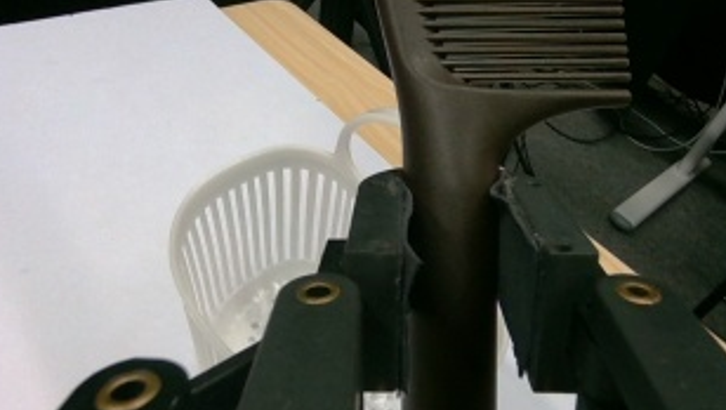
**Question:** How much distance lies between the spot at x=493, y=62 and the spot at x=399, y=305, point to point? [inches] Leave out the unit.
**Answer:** 2.0

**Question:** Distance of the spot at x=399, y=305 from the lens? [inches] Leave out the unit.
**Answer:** 3.0

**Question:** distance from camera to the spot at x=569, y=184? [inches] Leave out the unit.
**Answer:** 54.4

